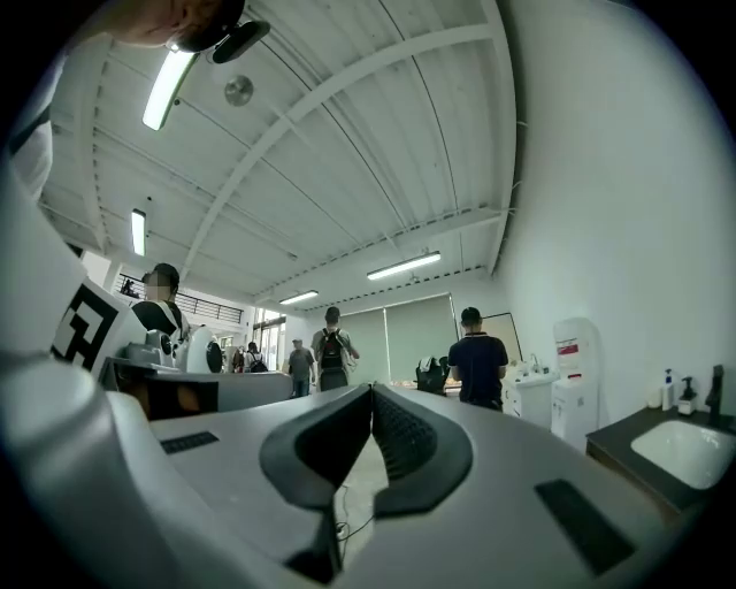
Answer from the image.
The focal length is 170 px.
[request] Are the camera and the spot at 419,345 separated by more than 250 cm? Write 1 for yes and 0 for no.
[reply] 1
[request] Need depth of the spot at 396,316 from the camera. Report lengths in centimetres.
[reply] 411 cm
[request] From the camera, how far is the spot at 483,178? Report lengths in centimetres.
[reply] 144 cm
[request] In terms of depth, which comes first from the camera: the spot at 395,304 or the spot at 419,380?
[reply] the spot at 419,380
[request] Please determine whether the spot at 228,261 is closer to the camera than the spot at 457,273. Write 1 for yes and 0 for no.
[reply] 1
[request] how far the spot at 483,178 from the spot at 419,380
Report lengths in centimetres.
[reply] 305 cm
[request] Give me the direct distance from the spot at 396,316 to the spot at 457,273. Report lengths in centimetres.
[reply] 172 cm
